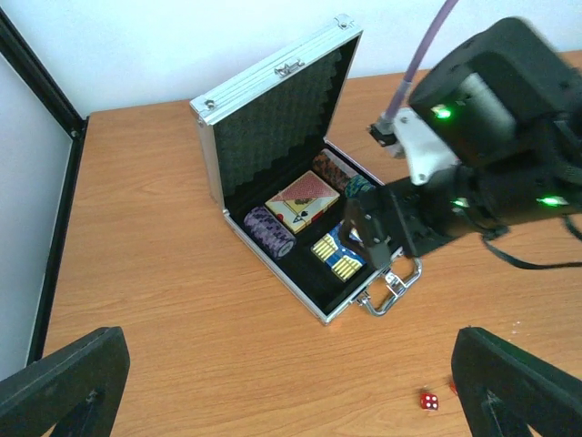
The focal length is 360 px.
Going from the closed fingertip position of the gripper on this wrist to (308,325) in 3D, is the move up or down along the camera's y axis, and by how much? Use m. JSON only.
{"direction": "down", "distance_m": 0.100}

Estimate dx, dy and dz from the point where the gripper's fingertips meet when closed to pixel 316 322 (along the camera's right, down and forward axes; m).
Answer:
(0.037, 0.097, 0.361)

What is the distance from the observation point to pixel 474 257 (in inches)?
19.50

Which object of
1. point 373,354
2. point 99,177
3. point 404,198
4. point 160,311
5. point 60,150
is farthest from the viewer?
point 60,150

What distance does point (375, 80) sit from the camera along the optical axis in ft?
2.251

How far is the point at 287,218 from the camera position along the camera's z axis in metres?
0.505

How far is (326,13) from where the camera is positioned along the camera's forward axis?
58.0cm

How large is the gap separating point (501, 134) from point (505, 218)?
0.213 ft

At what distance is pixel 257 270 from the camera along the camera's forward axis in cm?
49.4

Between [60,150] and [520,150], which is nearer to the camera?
[520,150]

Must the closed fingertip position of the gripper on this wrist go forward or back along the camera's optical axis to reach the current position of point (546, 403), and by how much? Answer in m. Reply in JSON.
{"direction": "back", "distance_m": 0.033}

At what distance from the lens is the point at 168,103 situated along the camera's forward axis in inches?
26.42

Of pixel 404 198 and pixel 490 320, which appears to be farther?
pixel 490 320

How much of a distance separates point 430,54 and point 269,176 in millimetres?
428

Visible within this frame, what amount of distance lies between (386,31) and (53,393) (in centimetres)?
70.4

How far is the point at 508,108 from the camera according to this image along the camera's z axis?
19.3cm

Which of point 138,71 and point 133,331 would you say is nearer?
point 133,331

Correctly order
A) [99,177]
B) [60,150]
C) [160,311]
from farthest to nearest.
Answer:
[60,150]
[99,177]
[160,311]

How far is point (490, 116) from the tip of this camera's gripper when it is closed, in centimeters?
17.9

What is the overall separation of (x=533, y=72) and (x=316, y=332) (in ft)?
1.176

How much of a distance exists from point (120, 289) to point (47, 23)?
1.362 ft

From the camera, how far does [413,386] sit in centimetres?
41.5

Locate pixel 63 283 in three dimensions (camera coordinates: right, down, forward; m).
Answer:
(-0.314, 0.088, 0.493)

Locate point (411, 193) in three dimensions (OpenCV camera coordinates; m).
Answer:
(0.103, -0.022, 0.296)

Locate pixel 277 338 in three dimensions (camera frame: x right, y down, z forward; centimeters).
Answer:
(-1.2, 14.8, 44.8)

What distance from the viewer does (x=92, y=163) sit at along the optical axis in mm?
601

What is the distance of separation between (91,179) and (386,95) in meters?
0.543
